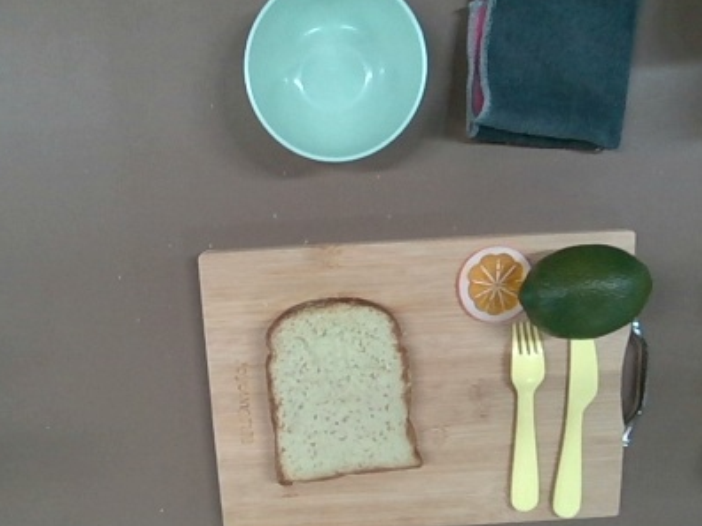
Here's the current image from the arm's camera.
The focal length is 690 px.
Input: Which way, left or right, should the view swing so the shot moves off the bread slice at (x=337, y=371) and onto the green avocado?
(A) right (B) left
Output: (A) right
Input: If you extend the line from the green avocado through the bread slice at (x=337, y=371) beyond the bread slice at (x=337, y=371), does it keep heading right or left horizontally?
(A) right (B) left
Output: (B) left
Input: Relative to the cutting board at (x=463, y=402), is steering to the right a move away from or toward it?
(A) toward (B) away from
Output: (A) toward
